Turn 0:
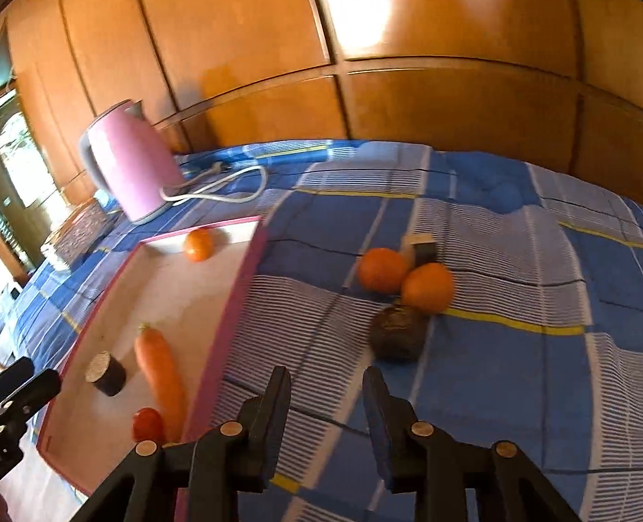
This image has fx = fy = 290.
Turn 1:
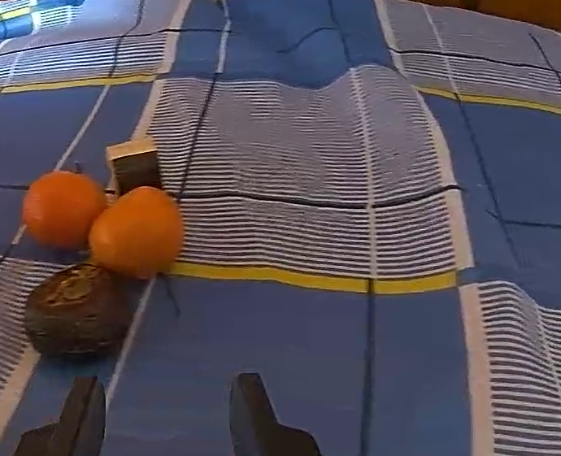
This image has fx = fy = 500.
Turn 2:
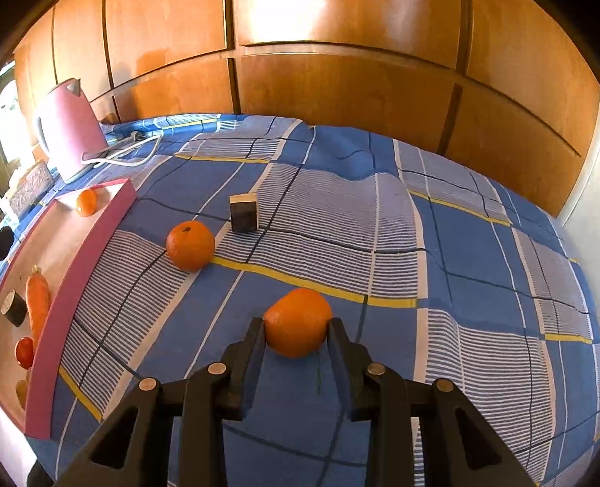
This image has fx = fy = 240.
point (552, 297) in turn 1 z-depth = 8.1 inches
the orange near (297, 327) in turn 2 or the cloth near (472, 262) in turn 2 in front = the orange
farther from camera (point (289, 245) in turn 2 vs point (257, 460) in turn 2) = point (289, 245) in turn 2
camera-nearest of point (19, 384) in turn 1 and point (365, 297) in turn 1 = point (19, 384) in turn 1
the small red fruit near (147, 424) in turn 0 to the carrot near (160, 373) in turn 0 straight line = 1.7 inches
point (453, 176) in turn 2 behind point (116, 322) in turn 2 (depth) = 6.0 inches
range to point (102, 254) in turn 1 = 7.7 inches
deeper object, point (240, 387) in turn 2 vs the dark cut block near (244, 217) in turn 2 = the dark cut block near (244, 217) in turn 2
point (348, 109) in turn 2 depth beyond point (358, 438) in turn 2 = 10.4 inches
